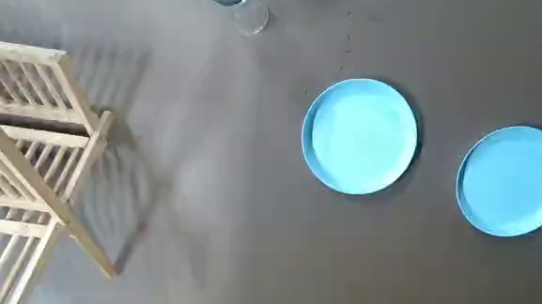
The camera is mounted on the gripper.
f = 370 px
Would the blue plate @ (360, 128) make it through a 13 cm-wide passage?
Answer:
No
